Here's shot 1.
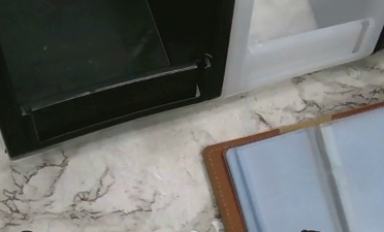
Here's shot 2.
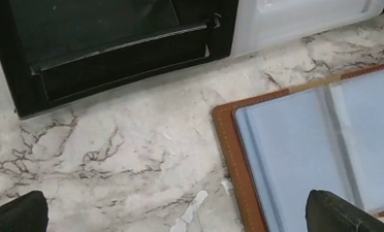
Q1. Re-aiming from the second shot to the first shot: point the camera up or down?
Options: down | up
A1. up

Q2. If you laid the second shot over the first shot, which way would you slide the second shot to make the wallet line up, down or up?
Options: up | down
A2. down

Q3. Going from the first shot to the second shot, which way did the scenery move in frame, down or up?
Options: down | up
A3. up

